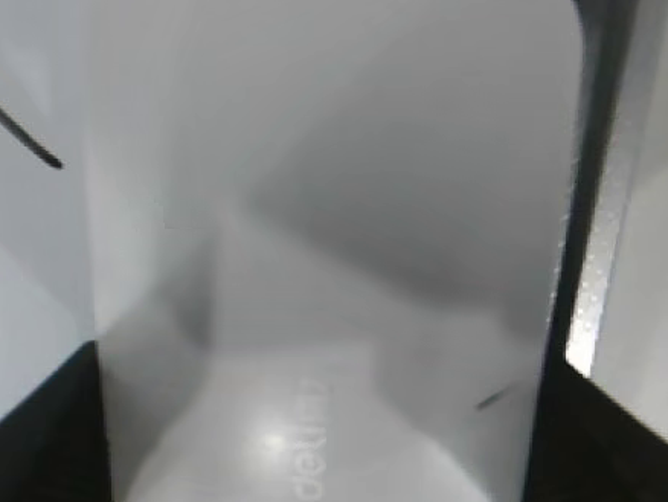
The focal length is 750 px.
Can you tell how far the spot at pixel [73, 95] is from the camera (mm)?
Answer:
Roughly 123 millimetres.
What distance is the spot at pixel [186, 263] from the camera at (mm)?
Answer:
Roughly 96 millimetres.
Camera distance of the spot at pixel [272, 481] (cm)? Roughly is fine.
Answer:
Roughly 11 centimetres.
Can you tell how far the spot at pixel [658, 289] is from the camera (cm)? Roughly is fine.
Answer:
Roughly 14 centimetres.
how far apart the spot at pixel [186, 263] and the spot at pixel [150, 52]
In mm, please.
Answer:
Roughly 27 millimetres.
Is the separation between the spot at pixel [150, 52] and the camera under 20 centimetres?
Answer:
Yes.
